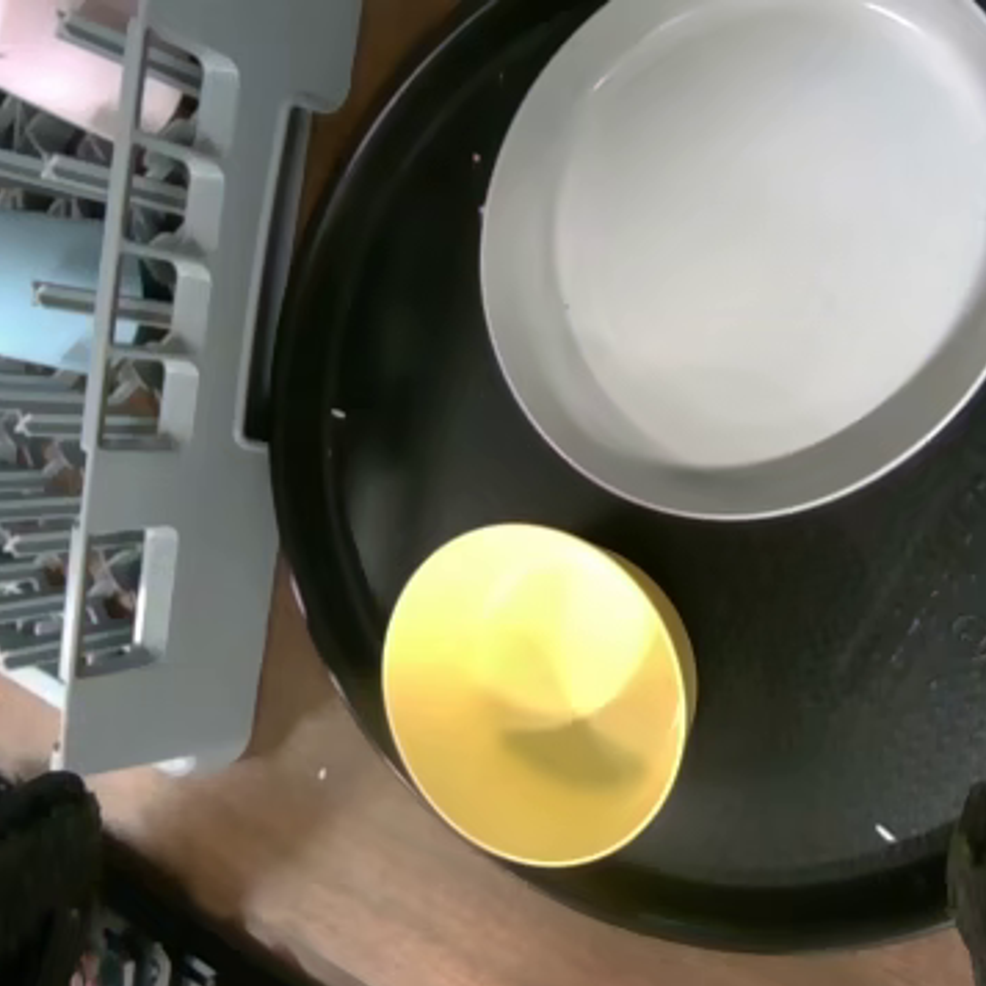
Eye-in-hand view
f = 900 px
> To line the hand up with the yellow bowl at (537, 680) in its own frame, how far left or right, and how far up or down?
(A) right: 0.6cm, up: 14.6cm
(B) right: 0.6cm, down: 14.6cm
(B) right: 0.6cm, down: 14.6cm
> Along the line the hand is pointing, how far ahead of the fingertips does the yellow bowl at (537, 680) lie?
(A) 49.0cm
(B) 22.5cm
(B) 22.5cm
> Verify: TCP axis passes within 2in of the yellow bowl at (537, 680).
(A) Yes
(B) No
(B) No
